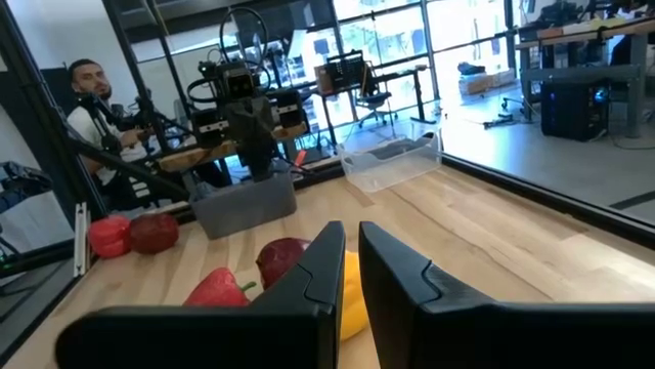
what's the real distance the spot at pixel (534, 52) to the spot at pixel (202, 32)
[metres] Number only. 3.46
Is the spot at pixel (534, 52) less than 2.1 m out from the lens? no
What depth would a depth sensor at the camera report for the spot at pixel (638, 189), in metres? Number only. 2.02
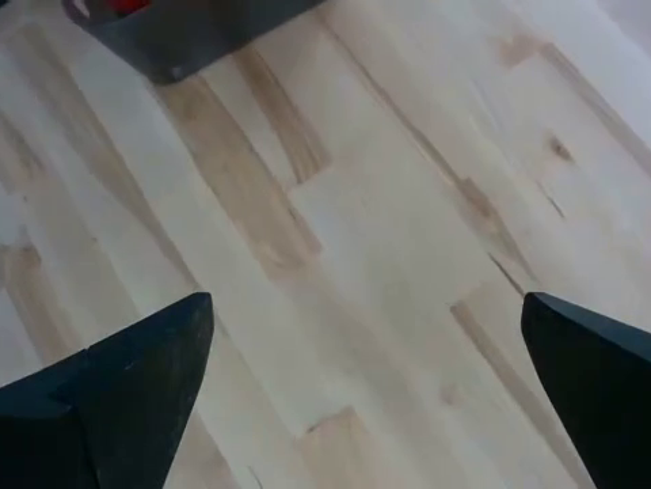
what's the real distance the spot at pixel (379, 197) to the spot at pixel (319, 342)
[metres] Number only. 0.11
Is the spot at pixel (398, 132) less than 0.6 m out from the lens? yes
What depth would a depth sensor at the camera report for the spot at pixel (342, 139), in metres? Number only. 0.32
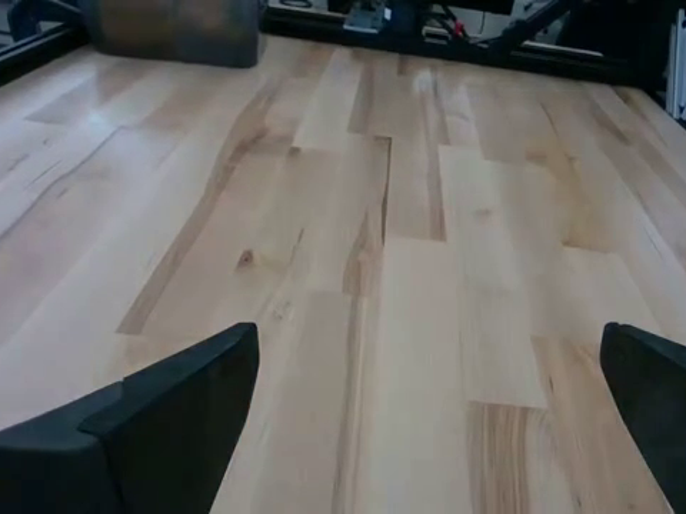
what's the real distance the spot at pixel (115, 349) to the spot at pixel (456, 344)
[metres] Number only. 0.17
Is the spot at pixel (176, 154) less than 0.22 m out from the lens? no
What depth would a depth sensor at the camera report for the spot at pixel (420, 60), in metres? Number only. 0.64
